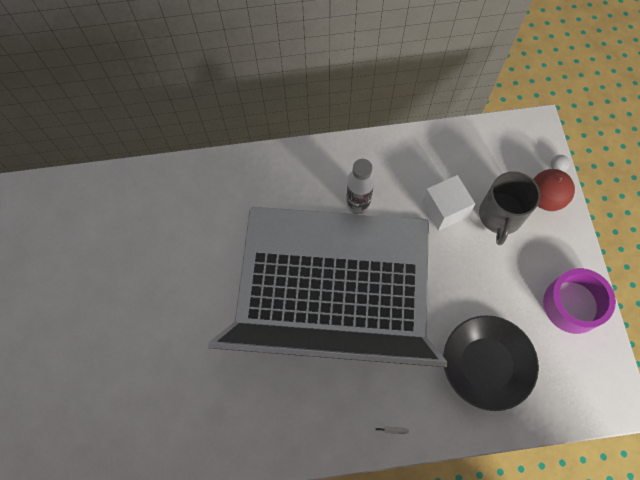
Range to the plate at column 491, row 363?
Answer: around 37.4 inches
What's nearer the camera in this picture, point column 606, row 255 or the ball at column 560, row 162?
Answer: the ball at column 560, row 162
Tell me the distance from the viewpoint to point column 459, row 11.
Answer: around 46.5 inches
Which has the lower depth value, point column 509, row 479 or point column 488, row 223?
Answer: point column 488, row 223
Is point column 515, row 207 more remote from the camera than point column 602, row 53? (yes/no)
Answer: no
What distance separates the cube at column 448, row 202 from the camera?
Answer: around 38.9 inches
Depth reading at point column 286, row 242?
Answer: around 39.9 inches
What's the length of the vector from the plate at column 491, row 363 to the ball at column 560, row 162?
Answer: around 14.4 inches
